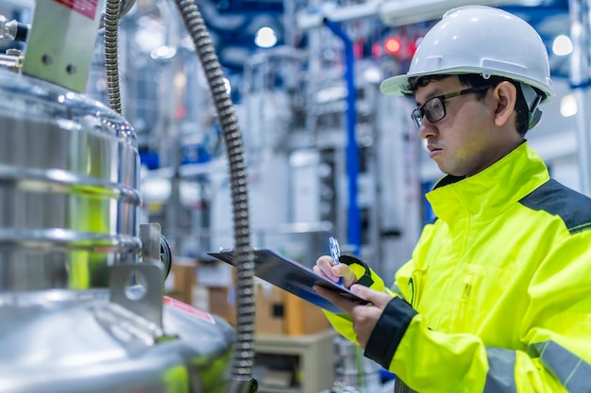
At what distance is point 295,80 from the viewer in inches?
171

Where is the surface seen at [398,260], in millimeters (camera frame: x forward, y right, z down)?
(3916, 773, 480)

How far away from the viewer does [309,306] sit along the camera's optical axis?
2.51 m

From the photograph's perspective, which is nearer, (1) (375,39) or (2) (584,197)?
(2) (584,197)

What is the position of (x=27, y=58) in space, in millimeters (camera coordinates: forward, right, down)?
(503, -257, -132)

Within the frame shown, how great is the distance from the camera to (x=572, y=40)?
2232mm

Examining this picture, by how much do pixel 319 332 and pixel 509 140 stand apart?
176 cm

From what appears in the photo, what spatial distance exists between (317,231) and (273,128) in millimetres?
1508

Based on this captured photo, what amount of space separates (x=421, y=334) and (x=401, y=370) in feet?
0.20

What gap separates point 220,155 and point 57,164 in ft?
14.9

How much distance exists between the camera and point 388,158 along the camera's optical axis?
3883 mm

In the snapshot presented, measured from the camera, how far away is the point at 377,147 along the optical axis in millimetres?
3797

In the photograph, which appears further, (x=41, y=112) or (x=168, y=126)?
(x=168, y=126)

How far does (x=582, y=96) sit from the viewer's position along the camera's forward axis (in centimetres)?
208

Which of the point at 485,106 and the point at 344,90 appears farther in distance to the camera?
the point at 344,90

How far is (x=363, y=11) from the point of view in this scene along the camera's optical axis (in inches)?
92.4

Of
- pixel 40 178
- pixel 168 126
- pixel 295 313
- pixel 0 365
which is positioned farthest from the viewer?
pixel 168 126

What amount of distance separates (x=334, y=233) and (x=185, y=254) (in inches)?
48.9

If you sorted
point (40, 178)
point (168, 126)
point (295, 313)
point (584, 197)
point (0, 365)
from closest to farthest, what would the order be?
point (0, 365), point (40, 178), point (584, 197), point (295, 313), point (168, 126)

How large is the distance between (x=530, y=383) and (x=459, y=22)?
2.30ft

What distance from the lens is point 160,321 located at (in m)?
0.48

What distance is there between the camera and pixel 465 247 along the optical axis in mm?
982

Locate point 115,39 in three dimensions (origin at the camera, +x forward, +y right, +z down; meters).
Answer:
(0.68, -0.23, -0.20)
